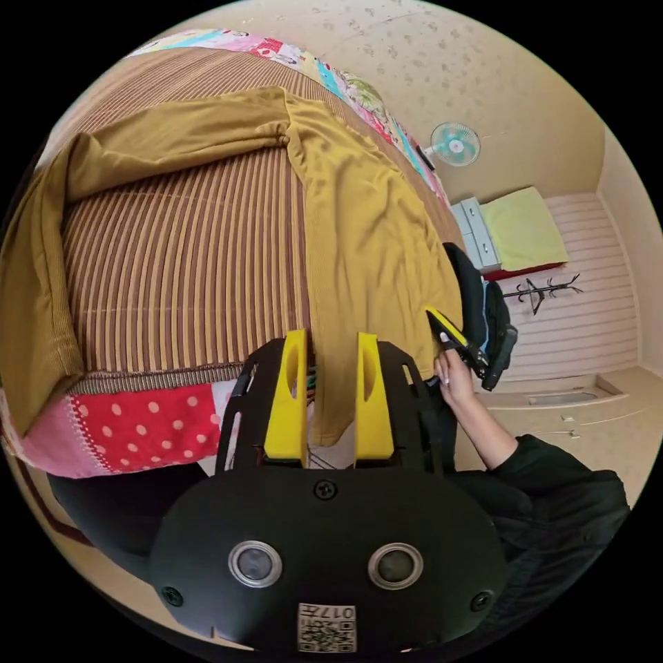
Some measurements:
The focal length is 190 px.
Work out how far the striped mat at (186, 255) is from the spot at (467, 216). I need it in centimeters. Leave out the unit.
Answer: 391.9
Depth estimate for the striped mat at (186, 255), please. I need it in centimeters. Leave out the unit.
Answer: 18.0
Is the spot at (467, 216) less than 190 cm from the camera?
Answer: no
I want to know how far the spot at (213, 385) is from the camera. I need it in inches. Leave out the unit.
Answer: 7.7
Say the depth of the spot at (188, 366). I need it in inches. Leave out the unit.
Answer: 6.9
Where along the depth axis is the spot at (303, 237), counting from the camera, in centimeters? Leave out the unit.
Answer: 30.5
